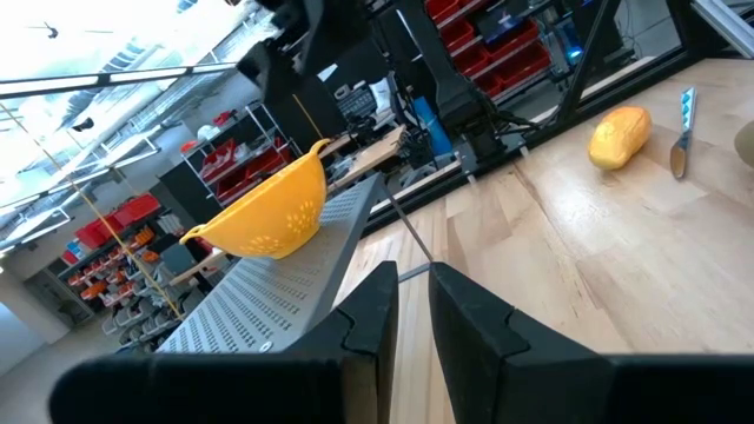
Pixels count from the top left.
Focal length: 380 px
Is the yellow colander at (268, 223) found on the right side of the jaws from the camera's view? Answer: nope
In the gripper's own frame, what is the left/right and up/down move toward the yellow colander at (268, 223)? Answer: left by 117 millimetres, down by 74 millimetres
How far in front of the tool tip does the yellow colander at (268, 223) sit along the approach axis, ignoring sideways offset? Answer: around 239 millimetres
